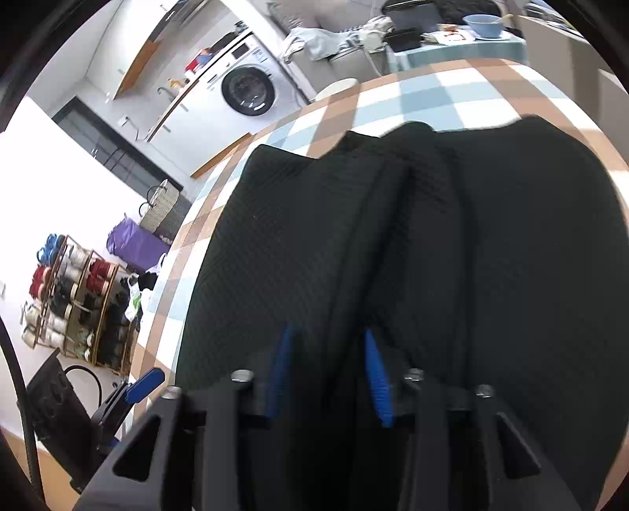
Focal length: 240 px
In the depth comparison of the spot at pixel x=458, y=217 and the spot at pixel x=264, y=93, the closer one is the spot at pixel x=458, y=217.
Between the spot at pixel x=507, y=256 and the spot at pixel x=305, y=146, the object deeper in the scene is the spot at pixel x=305, y=146.
In this image, the depth of the spot at pixel x=476, y=311 is roughly 4.8in.
